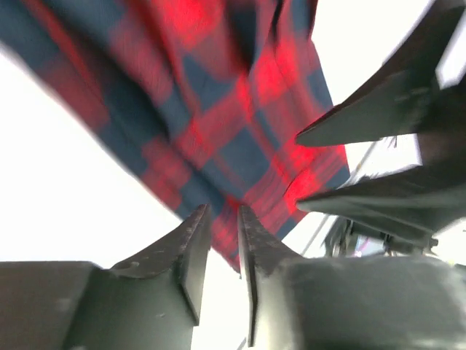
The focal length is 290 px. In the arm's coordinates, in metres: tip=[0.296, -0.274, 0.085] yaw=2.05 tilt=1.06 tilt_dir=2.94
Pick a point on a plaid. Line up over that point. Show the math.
Plaid: pixel (198, 91)
Spot straight below the gripper: (150, 193)
Gap right in the picture ≈ 0.028 m
Gap up in the picture ≈ 0.069 m
Picture right, in the arm's axes = (cos(yaw), sin(yaw)) = (cos(2.05), sin(2.05)) = (-0.461, 0.887)
Picture up, in the arm's axes = (-sin(yaw), cos(yaw)) = (-0.887, -0.461)
Move = gap right * picture right + gap up * picture up = 0.028 * (-0.461, 0.887) + 0.069 * (-0.887, -0.461) = (-0.074, -0.007) m
Target = tip + move = (0.296, -0.274) + (-0.074, -0.007) = (0.222, -0.281) m
Distance to move = sqrt((-0.074)^2 + (-0.007)^2) = 0.074 m
Lined up before moving (within 0.02 m)? 0.074 >= 0.02, so no
